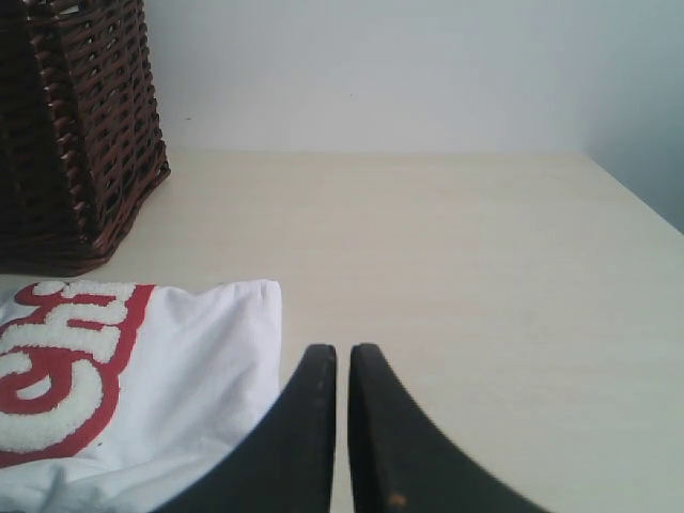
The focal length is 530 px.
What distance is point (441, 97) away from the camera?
0.672 metres

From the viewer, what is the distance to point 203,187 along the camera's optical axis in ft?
1.987

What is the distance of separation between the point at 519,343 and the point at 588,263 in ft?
0.500

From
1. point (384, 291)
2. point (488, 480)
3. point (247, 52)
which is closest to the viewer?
point (488, 480)

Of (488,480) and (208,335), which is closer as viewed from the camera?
(488,480)

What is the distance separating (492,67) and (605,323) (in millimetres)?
354

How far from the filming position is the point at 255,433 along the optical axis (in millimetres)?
80

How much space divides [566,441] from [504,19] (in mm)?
477

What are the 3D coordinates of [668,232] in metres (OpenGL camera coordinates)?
(0.349, 0.004, -0.566)

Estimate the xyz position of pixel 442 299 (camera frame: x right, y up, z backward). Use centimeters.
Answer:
(8.7, -5.4, -44.7)

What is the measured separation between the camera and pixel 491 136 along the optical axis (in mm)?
707

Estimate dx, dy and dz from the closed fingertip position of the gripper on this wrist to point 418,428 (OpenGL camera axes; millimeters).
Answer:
(13, 2, 38)

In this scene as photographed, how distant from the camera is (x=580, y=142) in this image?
0.716 m

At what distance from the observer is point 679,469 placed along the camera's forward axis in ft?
1.055

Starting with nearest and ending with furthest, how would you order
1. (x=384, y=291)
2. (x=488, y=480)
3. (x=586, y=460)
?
(x=488, y=480), (x=586, y=460), (x=384, y=291)

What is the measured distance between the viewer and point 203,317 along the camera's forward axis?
403 millimetres

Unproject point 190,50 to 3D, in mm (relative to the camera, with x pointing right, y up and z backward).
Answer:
(-177, 220, -629)

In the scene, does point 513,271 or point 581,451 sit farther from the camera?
point 513,271

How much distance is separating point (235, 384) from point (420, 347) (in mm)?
138

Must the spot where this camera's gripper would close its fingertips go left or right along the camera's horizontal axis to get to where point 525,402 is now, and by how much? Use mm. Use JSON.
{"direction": "right", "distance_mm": 125}

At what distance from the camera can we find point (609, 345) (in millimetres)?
411

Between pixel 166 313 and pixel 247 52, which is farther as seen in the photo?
pixel 247 52

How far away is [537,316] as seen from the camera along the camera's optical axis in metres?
0.436

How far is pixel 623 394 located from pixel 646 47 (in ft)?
1.525

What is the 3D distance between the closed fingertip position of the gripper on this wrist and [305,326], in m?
0.294

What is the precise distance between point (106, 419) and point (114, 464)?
2.8 cm

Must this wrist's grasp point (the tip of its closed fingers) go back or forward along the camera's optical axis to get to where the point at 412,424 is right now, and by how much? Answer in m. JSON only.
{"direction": "back", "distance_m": 0.038}
